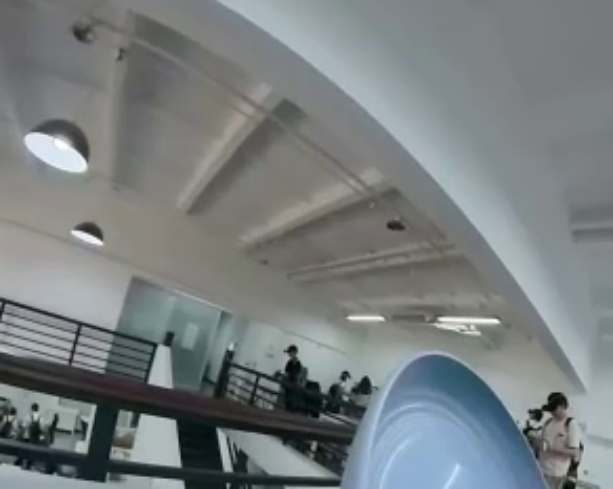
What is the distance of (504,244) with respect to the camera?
6.058ft

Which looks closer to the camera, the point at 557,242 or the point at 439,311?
the point at 557,242

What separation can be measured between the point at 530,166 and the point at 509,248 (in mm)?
909

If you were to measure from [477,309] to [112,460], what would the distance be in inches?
223.65

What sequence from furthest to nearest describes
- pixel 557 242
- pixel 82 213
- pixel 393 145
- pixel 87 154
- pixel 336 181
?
1. pixel 82 213
2. pixel 336 181
3. pixel 557 242
4. pixel 87 154
5. pixel 393 145

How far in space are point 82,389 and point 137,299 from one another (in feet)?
19.534

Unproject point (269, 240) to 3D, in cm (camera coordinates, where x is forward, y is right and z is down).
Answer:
(620.5, -68.9, -9.0)

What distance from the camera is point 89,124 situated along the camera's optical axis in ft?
13.890

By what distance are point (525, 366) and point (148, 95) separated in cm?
679.6

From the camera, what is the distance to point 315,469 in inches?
119.64

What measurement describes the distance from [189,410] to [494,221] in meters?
1.865

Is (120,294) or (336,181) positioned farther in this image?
(120,294)

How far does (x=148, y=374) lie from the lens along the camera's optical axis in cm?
533.3

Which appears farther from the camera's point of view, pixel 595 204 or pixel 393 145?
pixel 595 204

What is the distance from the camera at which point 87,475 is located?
571mm

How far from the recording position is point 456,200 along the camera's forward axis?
1.545m

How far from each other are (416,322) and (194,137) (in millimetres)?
4781

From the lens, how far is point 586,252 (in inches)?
120.40

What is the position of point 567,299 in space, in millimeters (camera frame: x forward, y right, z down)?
(2751, 2724, 368)

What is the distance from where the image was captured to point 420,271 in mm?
5246

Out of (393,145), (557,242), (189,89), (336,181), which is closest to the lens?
(393,145)

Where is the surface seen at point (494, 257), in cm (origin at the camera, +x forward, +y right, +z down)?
(178.2, 111.8, 1.6)

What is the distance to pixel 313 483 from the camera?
963 millimetres
